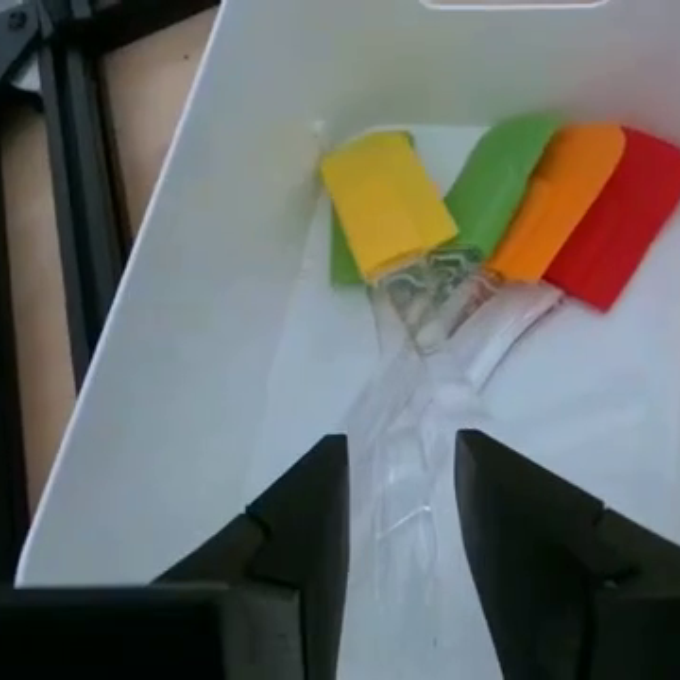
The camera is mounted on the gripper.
The gripper's remaining advance to be level with the white bin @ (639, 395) is 0.07 meters.
Relative to the gripper, the white bin is on the right.
